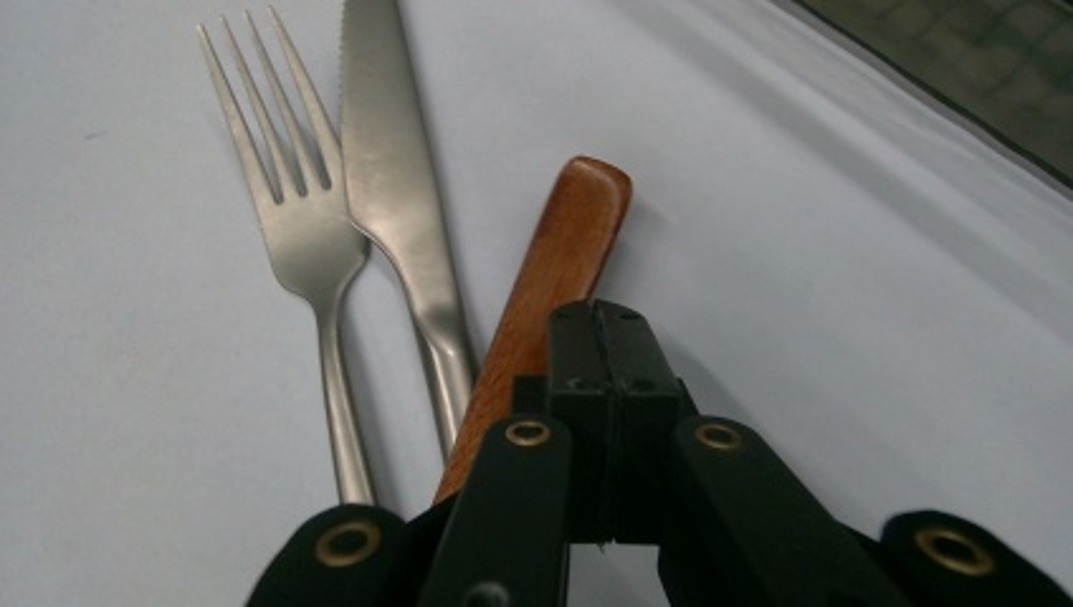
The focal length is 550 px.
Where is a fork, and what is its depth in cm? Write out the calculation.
Location: (315, 244)
Edges: (274, 268), (366, 240)
Size in the image = √((366 - 274)² + (268 - 240)²) = 96 px
Physical size ≈ 2.2 cm
Depth = focal length × physical size / size in the image = 550 × 2.2 / 96 = 12.6 cm
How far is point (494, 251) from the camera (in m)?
0.124
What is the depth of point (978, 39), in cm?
11.6
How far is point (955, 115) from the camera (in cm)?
12.8
